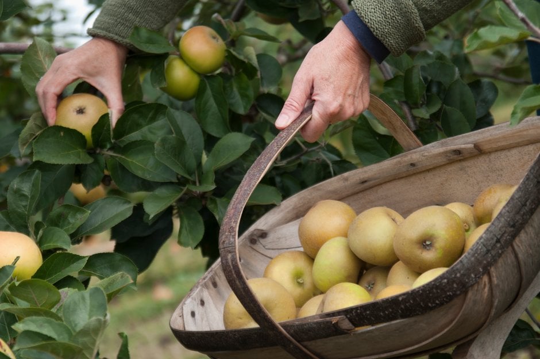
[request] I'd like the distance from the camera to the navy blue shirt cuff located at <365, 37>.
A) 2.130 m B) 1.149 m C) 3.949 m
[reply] B) 1.149 m
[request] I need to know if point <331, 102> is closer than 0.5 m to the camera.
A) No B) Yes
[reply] A) No
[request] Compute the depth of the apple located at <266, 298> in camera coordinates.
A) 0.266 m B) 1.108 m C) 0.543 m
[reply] B) 1.108 m
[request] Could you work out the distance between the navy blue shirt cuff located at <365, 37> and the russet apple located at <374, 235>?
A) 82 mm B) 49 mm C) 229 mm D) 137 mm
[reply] C) 229 mm
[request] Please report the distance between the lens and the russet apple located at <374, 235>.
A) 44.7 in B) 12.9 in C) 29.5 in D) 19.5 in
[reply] A) 44.7 in
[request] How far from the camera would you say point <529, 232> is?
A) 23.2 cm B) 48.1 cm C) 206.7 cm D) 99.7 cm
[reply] D) 99.7 cm
